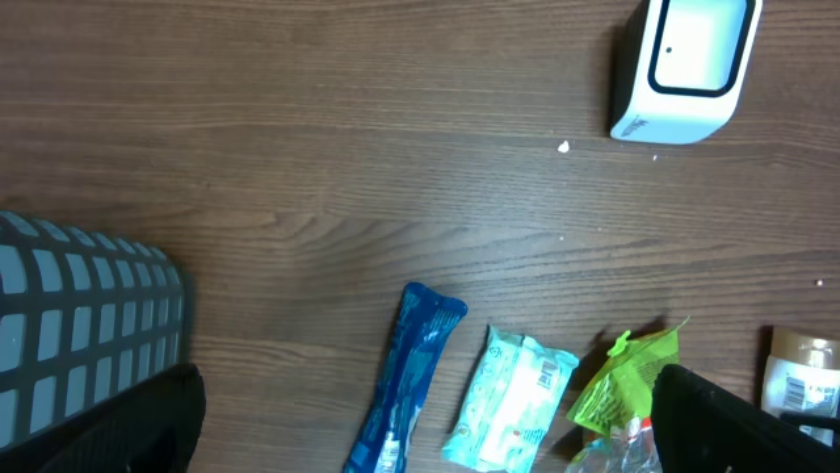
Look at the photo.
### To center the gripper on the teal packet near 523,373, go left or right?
Right, I think.

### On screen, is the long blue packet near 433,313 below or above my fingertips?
In the image, the long blue packet near 433,313 is above the fingertips.

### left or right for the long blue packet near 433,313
Pretty sure it's right.

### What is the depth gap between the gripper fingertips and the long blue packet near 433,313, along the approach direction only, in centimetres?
23.9cm along the approach axis.

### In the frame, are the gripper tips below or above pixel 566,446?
In the frame, the gripper tips are above pixel 566,446.

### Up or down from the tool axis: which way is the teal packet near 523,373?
Go down.

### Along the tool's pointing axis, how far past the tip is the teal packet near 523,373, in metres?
Roughly 0.212m ahead of the tips.

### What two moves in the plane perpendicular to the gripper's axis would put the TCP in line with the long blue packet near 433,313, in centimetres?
You'd move 1.0cm to the right and 15.4cm down.

